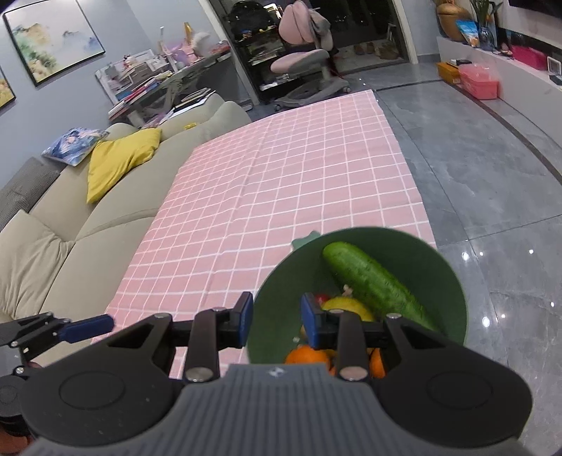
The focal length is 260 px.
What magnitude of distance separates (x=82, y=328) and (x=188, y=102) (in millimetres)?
1545

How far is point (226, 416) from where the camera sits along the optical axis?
0.133 feet

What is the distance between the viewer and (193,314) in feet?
1.260

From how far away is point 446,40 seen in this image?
1.448 metres

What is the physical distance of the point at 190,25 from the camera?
1.909 m

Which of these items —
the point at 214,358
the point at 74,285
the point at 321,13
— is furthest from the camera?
the point at 321,13

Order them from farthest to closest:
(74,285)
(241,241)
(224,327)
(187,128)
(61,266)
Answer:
(187,128), (61,266), (74,285), (241,241), (224,327)

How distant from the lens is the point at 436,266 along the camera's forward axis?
21.0 centimetres

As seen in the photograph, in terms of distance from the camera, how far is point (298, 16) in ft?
4.861

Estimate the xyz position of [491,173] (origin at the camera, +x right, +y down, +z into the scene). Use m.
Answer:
(0.884, -0.261, 0.801)

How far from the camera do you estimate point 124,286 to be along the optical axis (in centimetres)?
51.7

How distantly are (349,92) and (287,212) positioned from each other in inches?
75.82

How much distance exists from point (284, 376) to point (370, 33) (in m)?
4.085

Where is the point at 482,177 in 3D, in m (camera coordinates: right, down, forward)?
(0.832, -0.242, 0.812)

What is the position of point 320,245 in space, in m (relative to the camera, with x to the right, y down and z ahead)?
(0.046, 0.009, 0.278)

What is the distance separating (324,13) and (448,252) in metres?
3.382

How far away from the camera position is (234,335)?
101mm

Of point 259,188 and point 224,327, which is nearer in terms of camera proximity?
point 224,327

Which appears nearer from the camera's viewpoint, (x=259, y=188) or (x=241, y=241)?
(x=241, y=241)

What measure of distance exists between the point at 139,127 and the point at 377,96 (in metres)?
1.780

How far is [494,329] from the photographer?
48.5 cm

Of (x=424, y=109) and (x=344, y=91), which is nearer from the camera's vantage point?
(x=424, y=109)

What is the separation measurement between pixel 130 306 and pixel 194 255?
17.8cm
